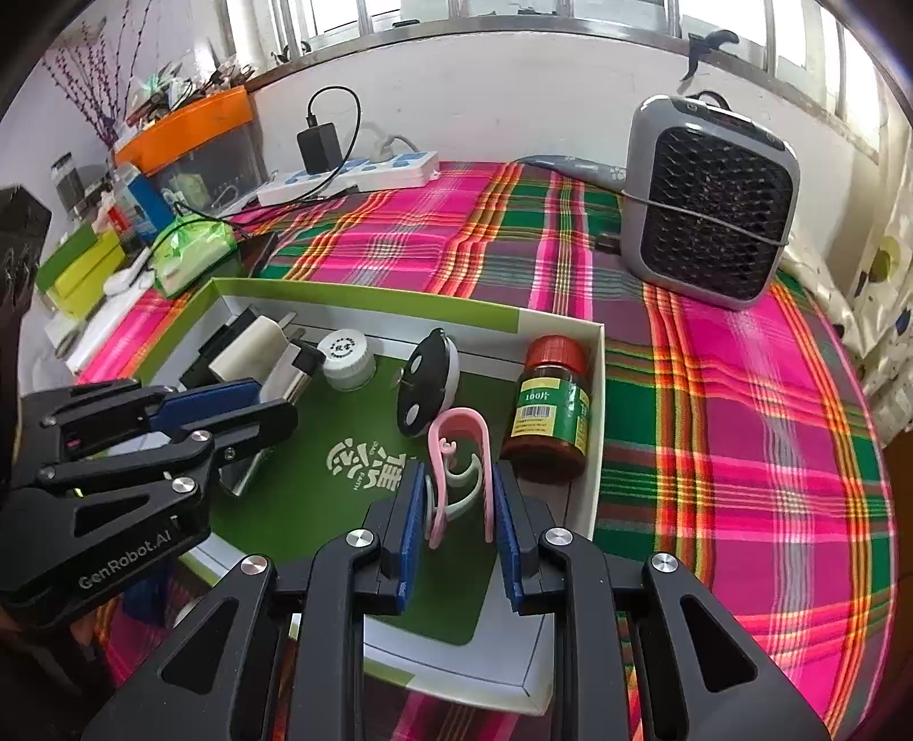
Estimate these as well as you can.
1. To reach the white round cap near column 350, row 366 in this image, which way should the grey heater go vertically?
down
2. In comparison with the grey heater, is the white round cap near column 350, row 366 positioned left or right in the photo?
left
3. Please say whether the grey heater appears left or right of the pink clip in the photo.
right
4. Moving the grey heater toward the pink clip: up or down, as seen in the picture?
down
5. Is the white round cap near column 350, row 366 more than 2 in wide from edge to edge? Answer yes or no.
No.
